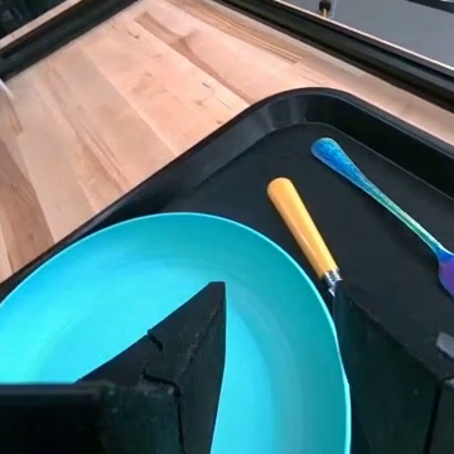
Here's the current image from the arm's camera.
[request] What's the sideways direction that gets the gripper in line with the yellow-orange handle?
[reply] right
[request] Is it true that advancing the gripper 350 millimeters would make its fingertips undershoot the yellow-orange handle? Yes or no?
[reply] no
